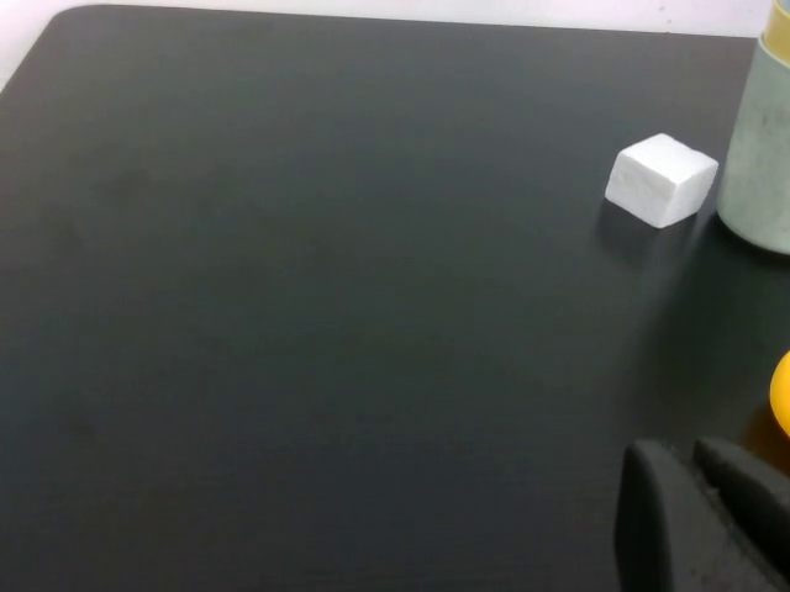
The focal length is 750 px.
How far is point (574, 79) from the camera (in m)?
0.51
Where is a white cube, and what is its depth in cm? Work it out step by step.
Location: (662, 179)
Edges: (616, 158), (702, 201)
Size in the image = √((702 − 616)² + (201 − 158)²) = 96 px
Real size ≈ 4.7 cm
Depth = focal length × real size / size in the image = 750 × 4.7 / 96 = 36.7 cm
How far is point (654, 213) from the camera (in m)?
0.37
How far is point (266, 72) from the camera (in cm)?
48.1
